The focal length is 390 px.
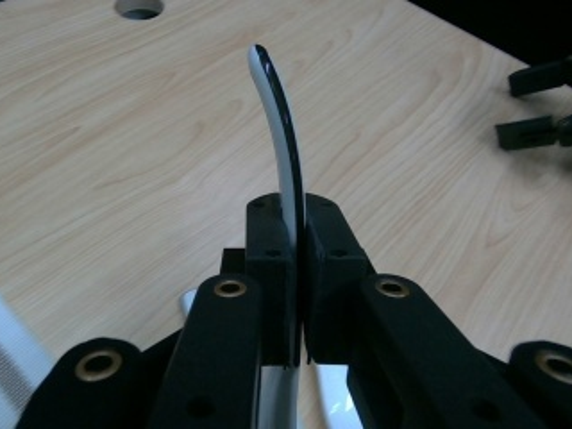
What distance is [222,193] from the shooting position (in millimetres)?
276

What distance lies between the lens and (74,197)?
0.253 m

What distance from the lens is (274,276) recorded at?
81mm

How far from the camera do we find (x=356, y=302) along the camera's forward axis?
3.10 inches

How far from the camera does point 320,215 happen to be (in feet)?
0.325

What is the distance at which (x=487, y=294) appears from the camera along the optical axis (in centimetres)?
26.9

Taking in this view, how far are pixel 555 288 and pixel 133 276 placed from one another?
0.926ft

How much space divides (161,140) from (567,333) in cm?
30.8

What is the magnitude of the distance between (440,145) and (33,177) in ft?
1.053

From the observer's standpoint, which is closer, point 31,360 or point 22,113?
point 31,360

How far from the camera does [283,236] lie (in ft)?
0.294

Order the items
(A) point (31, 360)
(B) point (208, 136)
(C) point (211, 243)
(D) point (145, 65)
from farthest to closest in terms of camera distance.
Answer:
(D) point (145, 65) → (B) point (208, 136) → (C) point (211, 243) → (A) point (31, 360)

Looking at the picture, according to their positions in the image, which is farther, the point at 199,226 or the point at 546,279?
the point at 546,279

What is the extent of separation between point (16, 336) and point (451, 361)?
228mm

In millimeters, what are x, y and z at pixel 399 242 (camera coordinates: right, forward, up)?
(79, 279, -19)

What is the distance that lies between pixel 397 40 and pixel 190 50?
0.716ft

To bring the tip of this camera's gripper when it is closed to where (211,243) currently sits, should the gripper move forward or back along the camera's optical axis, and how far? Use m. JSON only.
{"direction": "forward", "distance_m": 0.139}

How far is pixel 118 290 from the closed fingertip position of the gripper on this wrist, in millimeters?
155

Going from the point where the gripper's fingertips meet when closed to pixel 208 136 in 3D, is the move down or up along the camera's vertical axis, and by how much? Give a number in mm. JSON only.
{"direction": "up", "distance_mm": 69}

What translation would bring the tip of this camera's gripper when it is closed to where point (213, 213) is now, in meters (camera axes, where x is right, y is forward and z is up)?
(-0.050, 0.152, 0.008)

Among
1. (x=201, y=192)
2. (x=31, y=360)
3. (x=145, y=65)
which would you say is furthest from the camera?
(x=145, y=65)

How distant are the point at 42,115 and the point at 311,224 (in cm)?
28.6

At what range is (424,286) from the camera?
10.37 inches

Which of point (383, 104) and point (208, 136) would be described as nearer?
point (208, 136)

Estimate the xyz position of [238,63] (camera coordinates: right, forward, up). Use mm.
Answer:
(-44, 357, 140)

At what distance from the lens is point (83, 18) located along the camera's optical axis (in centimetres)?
35.7

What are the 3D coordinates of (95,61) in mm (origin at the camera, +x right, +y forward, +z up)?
(-169, 329, 135)
